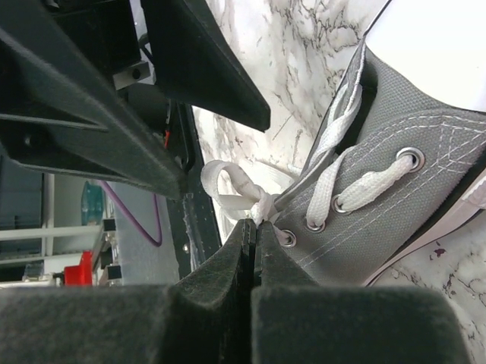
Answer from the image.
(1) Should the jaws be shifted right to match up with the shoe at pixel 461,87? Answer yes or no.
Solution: Yes
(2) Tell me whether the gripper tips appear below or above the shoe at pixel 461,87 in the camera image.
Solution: Below
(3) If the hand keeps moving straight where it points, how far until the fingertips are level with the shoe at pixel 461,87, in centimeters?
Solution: 0.7cm
